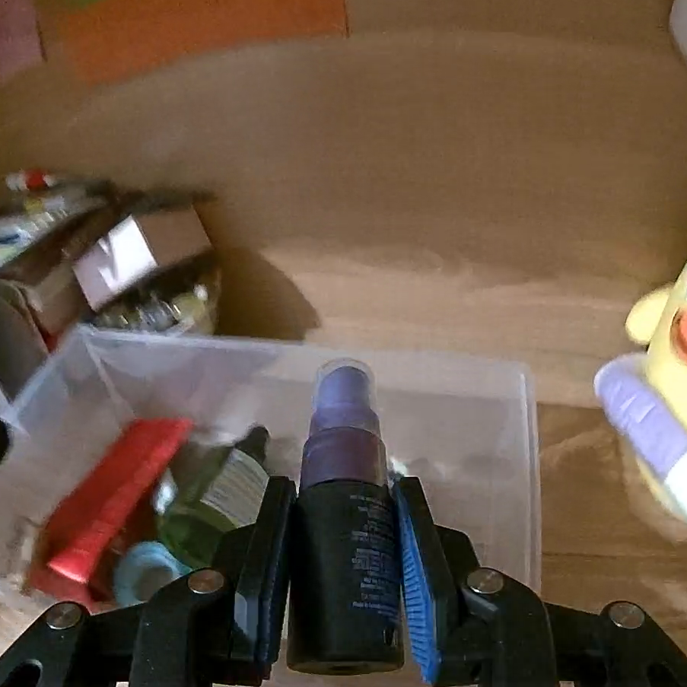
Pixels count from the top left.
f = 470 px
**gripper aperture needed for the purple tube near [345, 447]? A rough figure will do.**
2 cm

**Camera-to-dark purple-capped spray bottle near [345, 567] range? A rough figure will do.**
9 cm

**How far from the camera would you say the green bottle near [223, 498] is? A rough figure will do.**
19 cm

